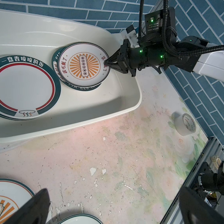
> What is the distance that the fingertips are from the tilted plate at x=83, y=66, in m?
0.448 m
